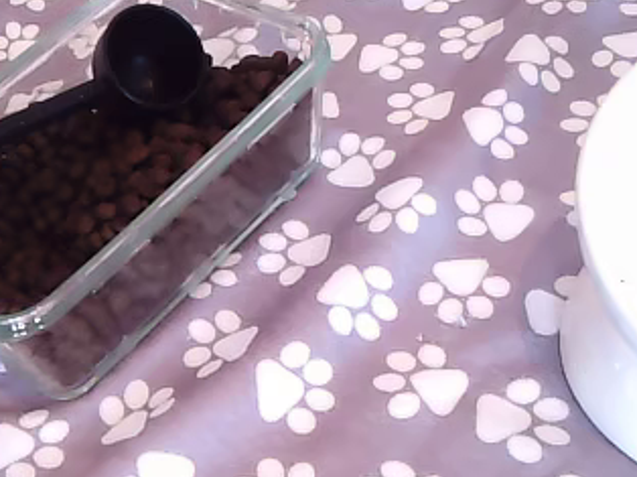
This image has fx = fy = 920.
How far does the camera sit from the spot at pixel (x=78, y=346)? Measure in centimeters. 32.8
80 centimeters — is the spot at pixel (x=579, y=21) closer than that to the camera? Yep
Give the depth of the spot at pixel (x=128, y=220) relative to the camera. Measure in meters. 0.352
